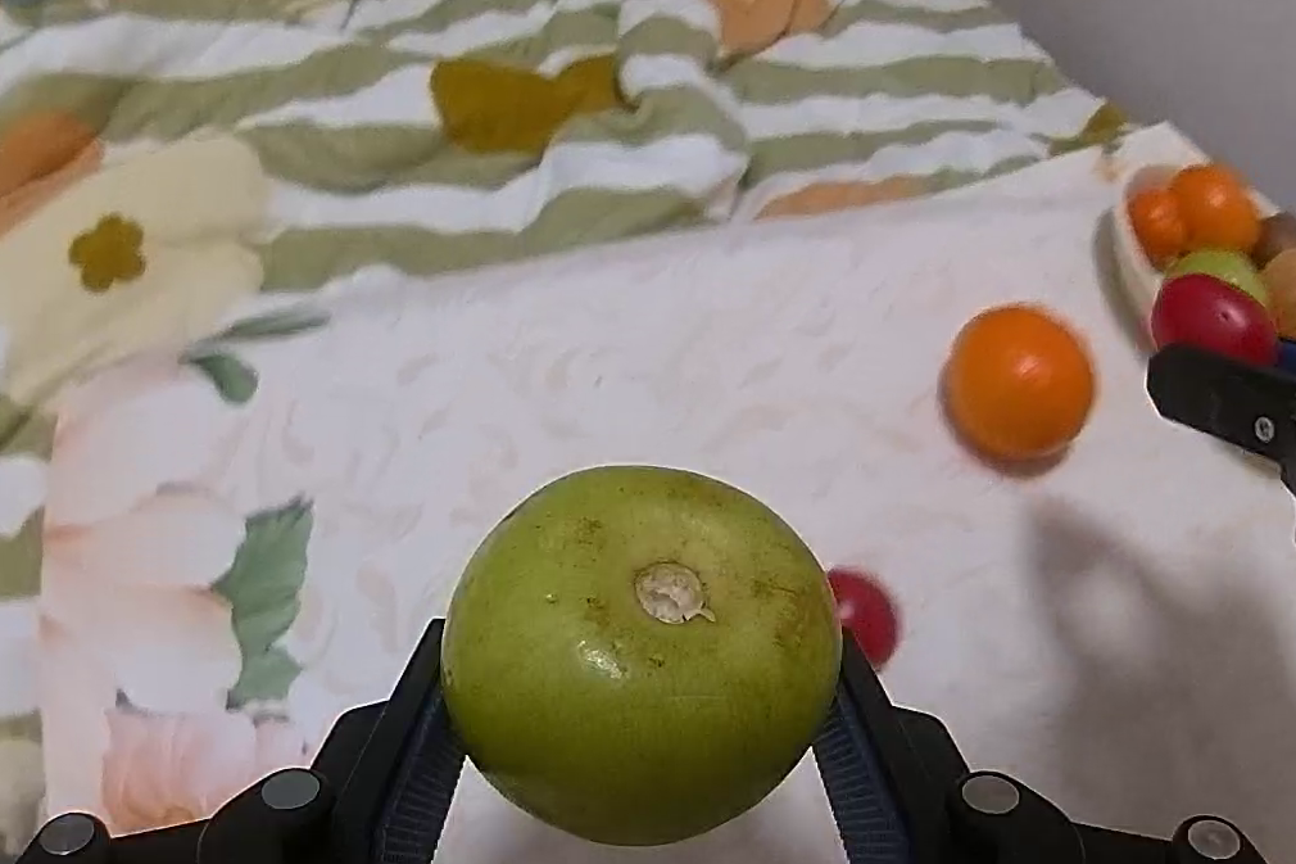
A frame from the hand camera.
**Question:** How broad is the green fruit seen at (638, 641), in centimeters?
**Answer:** 4.7 cm

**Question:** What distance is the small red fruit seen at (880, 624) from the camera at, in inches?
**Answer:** 8.3 in

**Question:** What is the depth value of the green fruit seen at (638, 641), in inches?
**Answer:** 3.3 in

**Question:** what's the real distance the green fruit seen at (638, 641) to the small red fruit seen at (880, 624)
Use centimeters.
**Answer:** 14.6 cm

